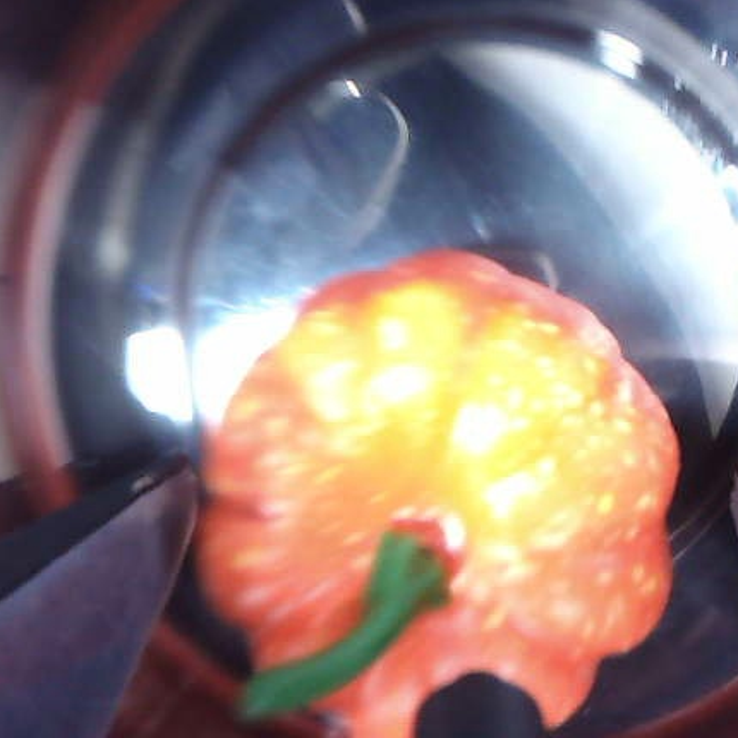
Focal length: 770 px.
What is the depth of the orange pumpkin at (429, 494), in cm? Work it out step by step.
True span ≈ 6.1 cm
Opposite edges: (263, 354), (617, 652)
Span in pixels = √((617 - 263)² + (652 - 354)²) = 463 px
Depth = focal length × true span / span in pixels = 770 × 6.1 / 463 = 10.1 cm
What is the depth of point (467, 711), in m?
0.086
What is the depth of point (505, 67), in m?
0.142
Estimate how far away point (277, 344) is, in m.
0.107
